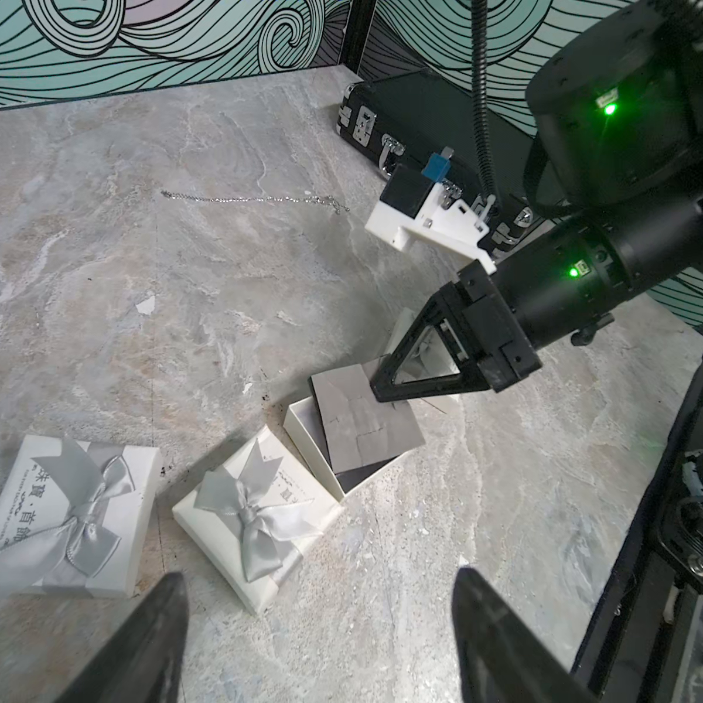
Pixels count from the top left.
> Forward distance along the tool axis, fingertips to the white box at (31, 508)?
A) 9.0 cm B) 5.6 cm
A) 9.0 cm
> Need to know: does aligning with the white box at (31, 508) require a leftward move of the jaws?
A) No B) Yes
B) Yes
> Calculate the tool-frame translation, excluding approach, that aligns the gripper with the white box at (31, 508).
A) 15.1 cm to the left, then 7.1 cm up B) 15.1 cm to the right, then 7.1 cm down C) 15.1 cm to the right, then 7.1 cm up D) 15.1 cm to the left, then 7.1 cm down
D) 15.1 cm to the left, then 7.1 cm down
